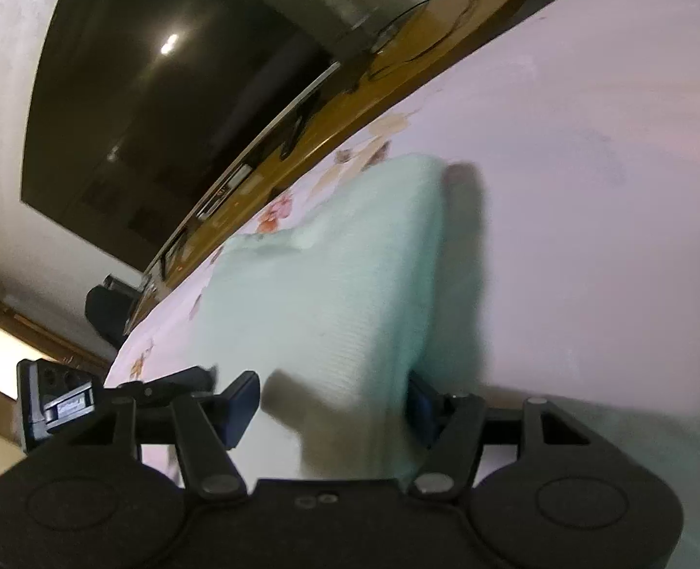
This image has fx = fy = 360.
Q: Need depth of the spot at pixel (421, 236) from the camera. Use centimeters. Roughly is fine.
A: 15 centimeters.
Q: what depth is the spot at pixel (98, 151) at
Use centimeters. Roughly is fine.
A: 85 centimeters.
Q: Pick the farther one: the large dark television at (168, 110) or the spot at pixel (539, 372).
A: The large dark television at (168, 110).
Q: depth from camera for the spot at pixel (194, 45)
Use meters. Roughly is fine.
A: 0.62 meters.
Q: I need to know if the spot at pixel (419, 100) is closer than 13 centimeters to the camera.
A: No.
